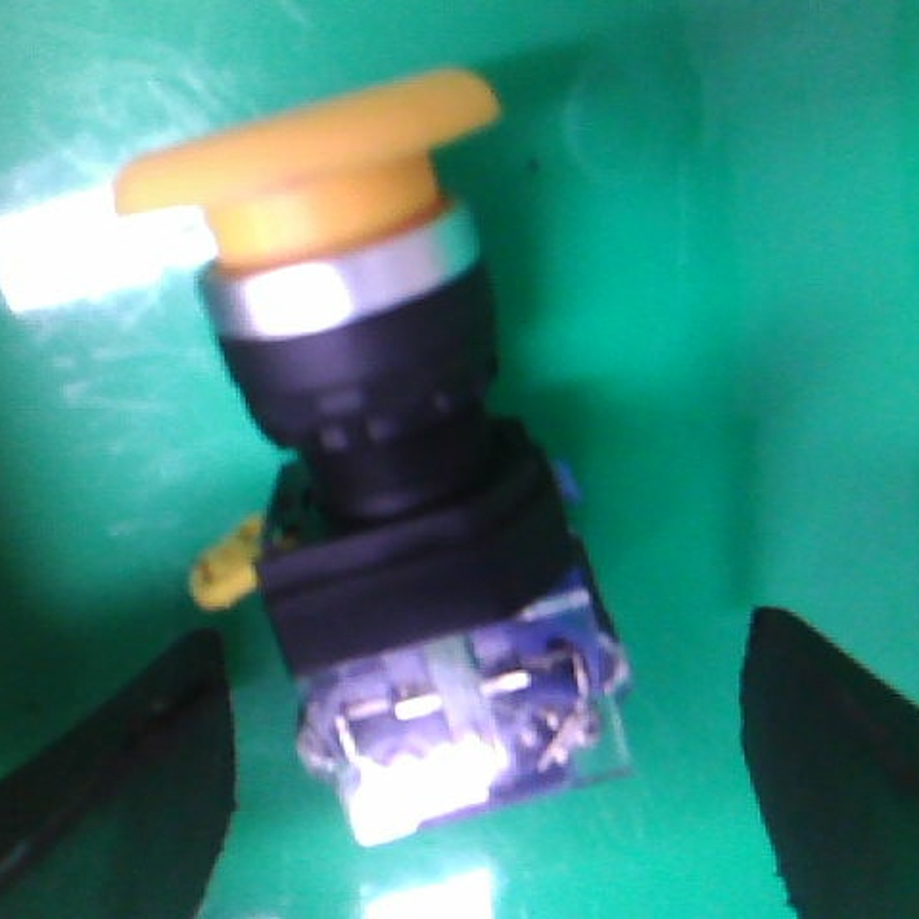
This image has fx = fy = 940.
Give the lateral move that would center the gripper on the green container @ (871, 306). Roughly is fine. 5 centimetres to the right or so.
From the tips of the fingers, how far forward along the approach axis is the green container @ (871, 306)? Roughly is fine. It's 3 centimetres.
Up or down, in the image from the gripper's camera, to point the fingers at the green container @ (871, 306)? Up in the wrist-cam view.
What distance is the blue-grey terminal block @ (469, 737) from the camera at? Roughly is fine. That's 11 centimetres.
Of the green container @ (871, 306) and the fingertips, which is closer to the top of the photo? The green container @ (871, 306) is nearer the top of the photo than the fingertips.
